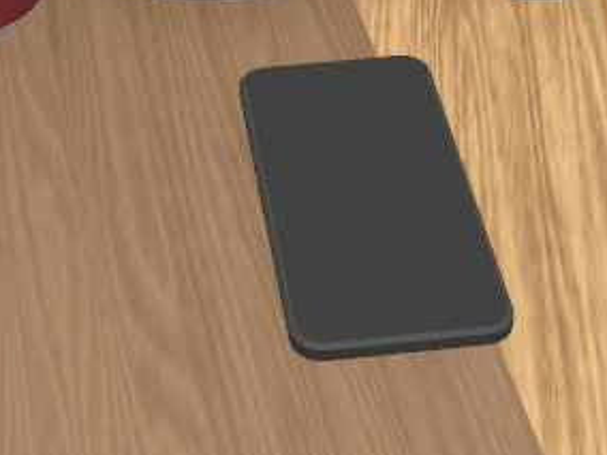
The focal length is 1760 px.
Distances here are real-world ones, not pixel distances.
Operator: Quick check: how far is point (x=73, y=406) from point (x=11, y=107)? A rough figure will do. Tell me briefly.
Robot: I'd say 159 millimetres.
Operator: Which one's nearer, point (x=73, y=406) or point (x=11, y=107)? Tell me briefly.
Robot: Should be point (x=73, y=406).
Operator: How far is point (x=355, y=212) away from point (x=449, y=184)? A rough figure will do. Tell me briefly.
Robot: It comes to 37 millimetres.
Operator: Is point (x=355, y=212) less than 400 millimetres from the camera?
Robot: No
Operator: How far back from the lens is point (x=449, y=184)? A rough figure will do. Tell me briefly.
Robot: Around 627 millimetres.
